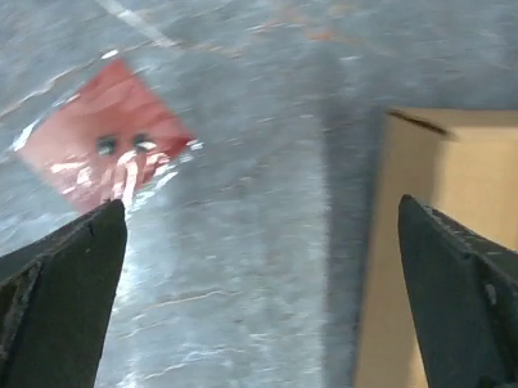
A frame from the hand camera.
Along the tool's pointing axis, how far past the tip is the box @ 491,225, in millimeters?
60
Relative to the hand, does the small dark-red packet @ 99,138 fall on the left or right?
left
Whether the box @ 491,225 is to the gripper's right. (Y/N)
Y
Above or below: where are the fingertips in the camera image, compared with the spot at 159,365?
above
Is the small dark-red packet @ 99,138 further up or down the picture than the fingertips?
up
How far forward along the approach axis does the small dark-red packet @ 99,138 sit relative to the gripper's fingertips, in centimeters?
9.3
